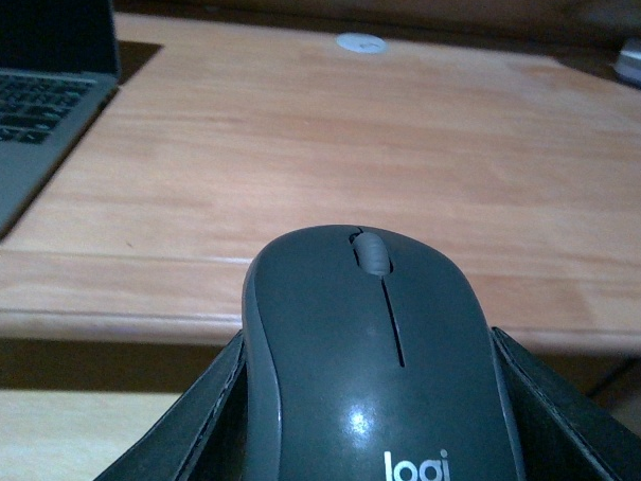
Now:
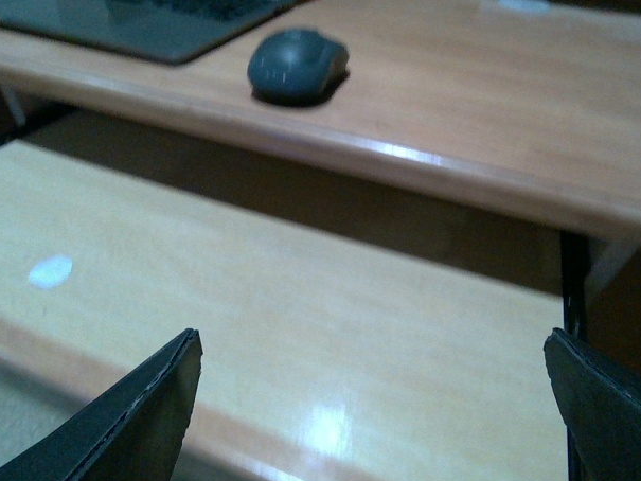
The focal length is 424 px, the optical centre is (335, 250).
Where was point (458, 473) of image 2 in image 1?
out of view
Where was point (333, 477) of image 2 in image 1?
out of view
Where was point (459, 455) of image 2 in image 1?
out of view
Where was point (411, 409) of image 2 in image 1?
out of view
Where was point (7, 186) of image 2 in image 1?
out of view
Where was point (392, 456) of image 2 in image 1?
out of view
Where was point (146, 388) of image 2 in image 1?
on the gripper
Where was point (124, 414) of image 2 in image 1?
on the gripper
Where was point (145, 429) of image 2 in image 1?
on the gripper
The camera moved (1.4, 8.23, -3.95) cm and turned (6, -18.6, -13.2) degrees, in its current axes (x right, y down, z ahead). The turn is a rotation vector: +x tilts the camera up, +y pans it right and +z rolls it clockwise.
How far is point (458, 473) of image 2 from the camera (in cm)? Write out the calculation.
In image 1: out of view, so can't triangulate
Estimated depth: about 21.4 cm
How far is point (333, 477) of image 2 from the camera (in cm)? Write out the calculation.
In image 1: out of view, so can't triangulate
Estimated depth: about 21.1 cm
